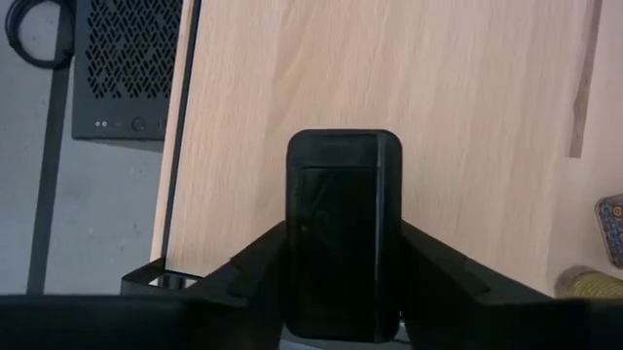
distance camera to pixel (229, 197): 17.2 centimeters.
depth of pixel (43, 53): 116.0 centimeters.
the shelf at (467, 116) compared to pixel (128, 157), nearer: The shelf at (467, 116).
sensor-to-pixel (590, 292) distance: 24.9 centimeters.
further back: pixel (260, 241) or pixel (241, 66): Pixel (241, 66).
Euclidean distance pixel (241, 66) to the shelf at (467, 116): 12.0 centimeters.
